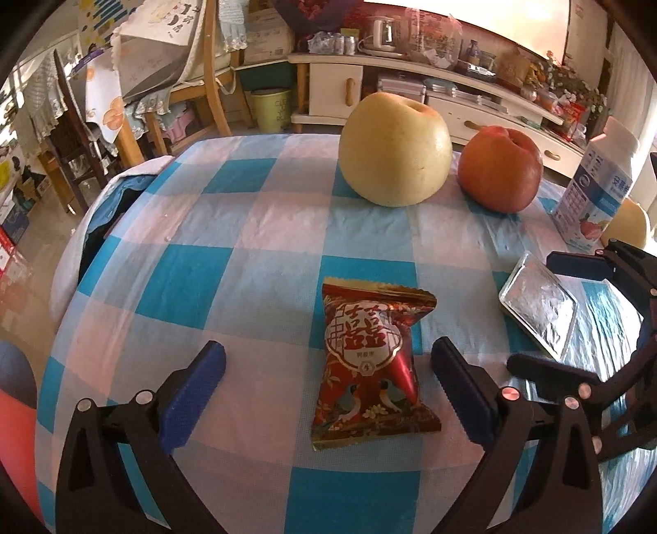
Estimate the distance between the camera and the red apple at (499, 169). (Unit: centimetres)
14.1cm
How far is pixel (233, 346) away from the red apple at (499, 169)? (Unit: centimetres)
20.3cm
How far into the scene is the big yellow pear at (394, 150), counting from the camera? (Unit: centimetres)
12.6cm
